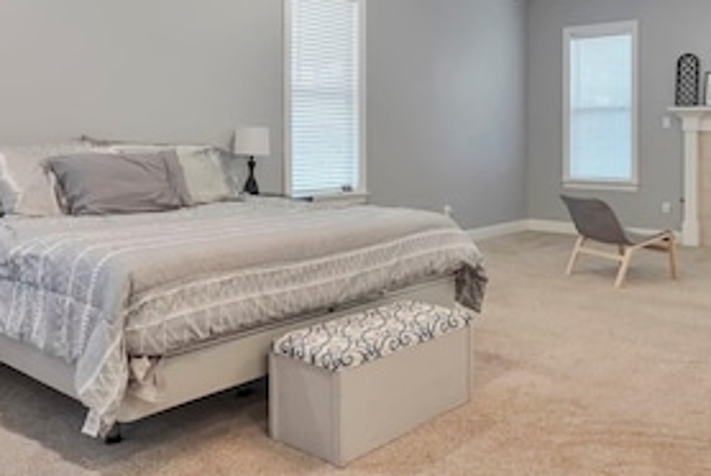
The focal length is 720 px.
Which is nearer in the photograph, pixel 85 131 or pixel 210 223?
pixel 210 223

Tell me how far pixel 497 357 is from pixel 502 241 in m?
4.03

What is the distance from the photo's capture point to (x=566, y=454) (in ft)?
8.44

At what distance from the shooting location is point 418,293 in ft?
11.9

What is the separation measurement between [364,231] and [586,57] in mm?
5551

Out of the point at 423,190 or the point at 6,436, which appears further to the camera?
the point at 423,190

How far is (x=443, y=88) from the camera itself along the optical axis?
699 centimetres

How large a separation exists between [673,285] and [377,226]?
302cm

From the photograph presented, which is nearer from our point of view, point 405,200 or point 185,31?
point 185,31

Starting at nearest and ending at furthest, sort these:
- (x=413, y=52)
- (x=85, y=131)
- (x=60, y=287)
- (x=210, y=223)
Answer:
(x=60, y=287)
(x=210, y=223)
(x=85, y=131)
(x=413, y=52)

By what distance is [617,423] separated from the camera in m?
2.81

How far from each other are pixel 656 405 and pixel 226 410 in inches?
70.8

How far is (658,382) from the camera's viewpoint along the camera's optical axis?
10.7 ft

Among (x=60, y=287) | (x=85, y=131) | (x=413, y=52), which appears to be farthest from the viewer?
(x=413, y=52)

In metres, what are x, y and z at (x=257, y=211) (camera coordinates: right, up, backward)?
(-0.51, 0.16, -3.97)

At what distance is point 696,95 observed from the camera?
274 inches

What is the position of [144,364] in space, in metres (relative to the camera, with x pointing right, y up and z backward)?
(-0.69, -0.41, -2.59)

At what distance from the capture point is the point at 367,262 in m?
3.27

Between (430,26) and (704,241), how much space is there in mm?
3557

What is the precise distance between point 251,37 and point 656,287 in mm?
3531

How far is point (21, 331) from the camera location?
2.98 meters

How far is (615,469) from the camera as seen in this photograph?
7.99 feet

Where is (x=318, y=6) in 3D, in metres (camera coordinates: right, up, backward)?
(-0.28, 1.89, -5.73)
